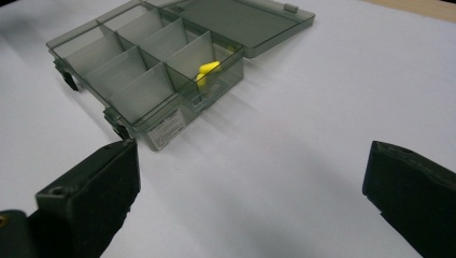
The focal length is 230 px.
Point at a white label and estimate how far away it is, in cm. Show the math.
Position in the image: (171, 126)
Opposite edges: (152, 142), (182, 117)
Apparent span = √((182 − 152)² + (142 − 117)²) = 39 px
Real span ≈ 3.4 cm
Depth = focal length × real span ÷ apparent span = 230 × 3.4 ÷ 39 = 20.1 cm
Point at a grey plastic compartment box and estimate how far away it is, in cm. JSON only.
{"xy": [133, 56], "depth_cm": 25.3}
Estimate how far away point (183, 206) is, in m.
0.184
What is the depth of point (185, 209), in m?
0.182
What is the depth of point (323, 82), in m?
0.246
